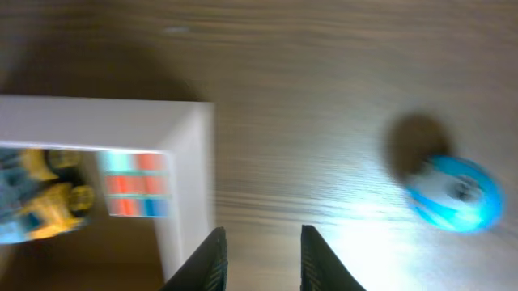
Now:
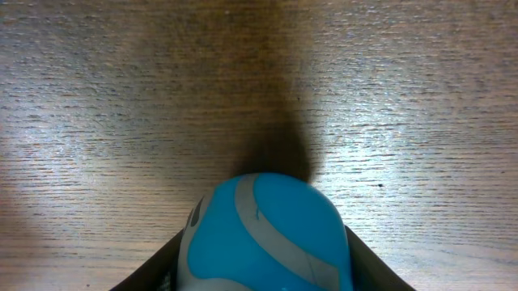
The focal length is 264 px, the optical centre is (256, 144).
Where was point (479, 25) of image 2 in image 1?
out of view
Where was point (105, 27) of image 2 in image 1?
[414, 100]
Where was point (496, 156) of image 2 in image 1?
out of view
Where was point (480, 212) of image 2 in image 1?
out of view
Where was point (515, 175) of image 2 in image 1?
out of view
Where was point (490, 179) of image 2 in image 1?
out of view
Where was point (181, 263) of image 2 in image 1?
on the gripper
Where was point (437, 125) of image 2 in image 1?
out of view
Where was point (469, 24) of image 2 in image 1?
out of view
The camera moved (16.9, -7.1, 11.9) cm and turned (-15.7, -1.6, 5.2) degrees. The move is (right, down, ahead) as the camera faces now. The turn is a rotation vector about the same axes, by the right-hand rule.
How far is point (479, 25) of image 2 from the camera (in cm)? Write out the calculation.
Match in image 1: out of view, so can't triangulate
Depth ≈ 7.0 cm
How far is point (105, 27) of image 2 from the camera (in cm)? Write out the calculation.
Match in image 1: (414, 100)
Lens distortion: small
With the camera's turn undone = (414, 100) rotated by (15.7, 1.6, -5.2) degrees = (432, 1)
Parallax in x = 432 - 105 = 327 px
Pixels from centre = 432 - 256 = 176 px
Depth = (focal length · move right - pixels from centre · move ahead) / parallax = (264 · 16.9 - 176 · 11.9) / 327 = (4461.6 - 2094.4) / 327 = 2367.2 / 327 = 7.2 cm
